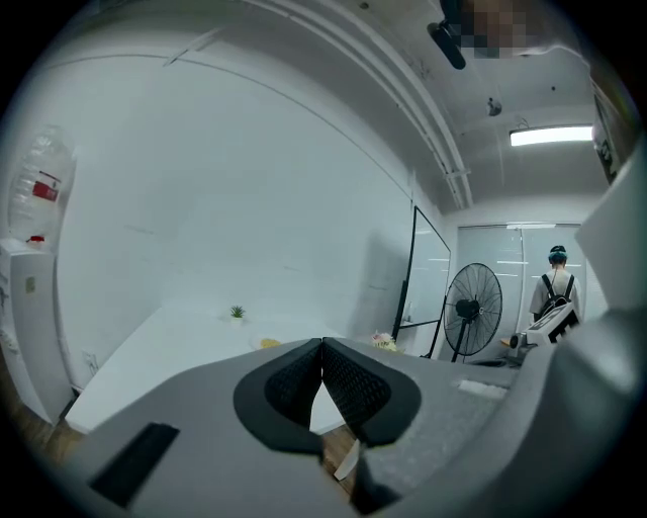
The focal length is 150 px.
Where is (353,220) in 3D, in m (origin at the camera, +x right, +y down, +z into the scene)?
(0.219, -0.285, 1.087)

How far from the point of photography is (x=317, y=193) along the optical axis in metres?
0.916

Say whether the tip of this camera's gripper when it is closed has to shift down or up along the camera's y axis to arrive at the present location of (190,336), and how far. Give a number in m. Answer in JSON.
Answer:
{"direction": "down", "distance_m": 0.211}

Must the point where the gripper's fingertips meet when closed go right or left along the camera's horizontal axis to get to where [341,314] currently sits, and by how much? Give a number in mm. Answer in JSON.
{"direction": "right", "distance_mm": 118}

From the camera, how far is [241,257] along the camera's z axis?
68.9 centimetres

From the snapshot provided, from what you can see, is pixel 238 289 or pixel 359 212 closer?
pixel 238 289

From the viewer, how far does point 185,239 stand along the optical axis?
548 millimetres

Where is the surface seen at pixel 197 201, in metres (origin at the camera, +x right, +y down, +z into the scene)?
(-0.579, -0.265, 0.567)

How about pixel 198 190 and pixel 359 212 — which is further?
pixel 359 212

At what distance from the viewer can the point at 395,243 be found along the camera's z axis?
1.416 metres

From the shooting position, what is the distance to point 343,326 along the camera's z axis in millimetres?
1051

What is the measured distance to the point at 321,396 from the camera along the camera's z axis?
31.5 centimetres

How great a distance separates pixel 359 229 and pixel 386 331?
104.1 centimetres

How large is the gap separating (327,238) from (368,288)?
0.554 m

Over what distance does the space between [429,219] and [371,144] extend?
1457 millimetres

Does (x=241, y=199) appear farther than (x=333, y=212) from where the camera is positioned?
No

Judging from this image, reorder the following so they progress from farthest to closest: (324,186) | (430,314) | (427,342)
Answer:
(427,342) → (430,314) → (324,186)

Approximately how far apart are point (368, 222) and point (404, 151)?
4.850 feet

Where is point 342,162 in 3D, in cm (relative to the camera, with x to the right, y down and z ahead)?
(14.1, -72.1, 102.7)

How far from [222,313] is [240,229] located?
1.363 ft

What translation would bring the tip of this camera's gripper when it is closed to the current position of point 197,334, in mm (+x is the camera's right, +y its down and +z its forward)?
(-454, 214, 312)

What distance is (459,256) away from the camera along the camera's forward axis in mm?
2181

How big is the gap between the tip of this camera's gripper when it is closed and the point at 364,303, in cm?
114.4

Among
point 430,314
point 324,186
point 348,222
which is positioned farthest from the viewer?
point 430,314

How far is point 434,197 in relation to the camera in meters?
2.260

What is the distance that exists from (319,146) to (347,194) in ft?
1.290

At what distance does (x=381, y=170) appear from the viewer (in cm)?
131.0
